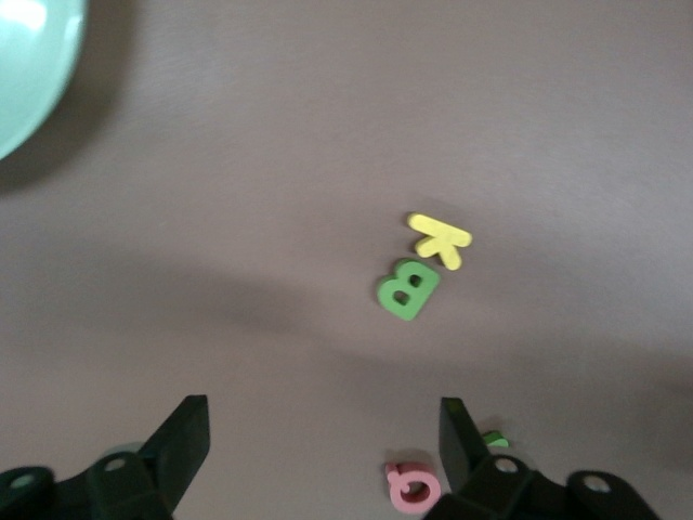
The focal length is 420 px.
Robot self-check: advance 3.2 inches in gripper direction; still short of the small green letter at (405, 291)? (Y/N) N
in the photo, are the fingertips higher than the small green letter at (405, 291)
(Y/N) N.
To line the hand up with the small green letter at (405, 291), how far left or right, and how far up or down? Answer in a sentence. Shift it 1.6 inches to the right and 1.7 inches up.
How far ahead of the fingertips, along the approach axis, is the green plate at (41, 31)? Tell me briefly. 1.4 inches.
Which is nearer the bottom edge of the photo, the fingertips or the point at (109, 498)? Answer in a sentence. The point at (109, 498) is nearer the bottom of the photo than the fingertips.
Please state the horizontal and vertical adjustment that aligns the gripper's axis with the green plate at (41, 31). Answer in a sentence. The offset is 5.0 inches to the left and 6.4 inches up.
